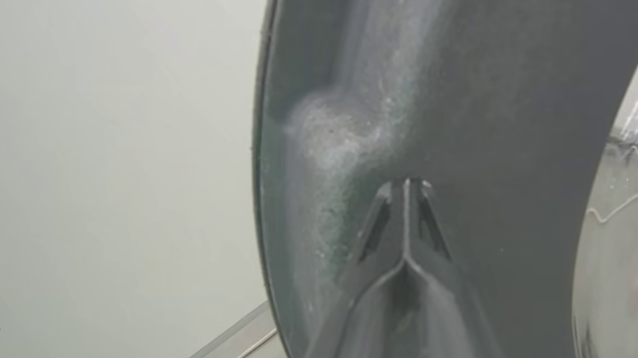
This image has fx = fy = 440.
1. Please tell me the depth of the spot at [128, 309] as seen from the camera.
Approximately 80.5cm.
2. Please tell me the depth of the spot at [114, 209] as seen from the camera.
Approximately 76.5cm.
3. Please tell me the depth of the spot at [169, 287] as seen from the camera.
Approximately 82.3cm.
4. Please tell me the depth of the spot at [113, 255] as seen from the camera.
Approximately 78.0cm.
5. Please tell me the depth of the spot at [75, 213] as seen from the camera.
Approximately 74.2cm.
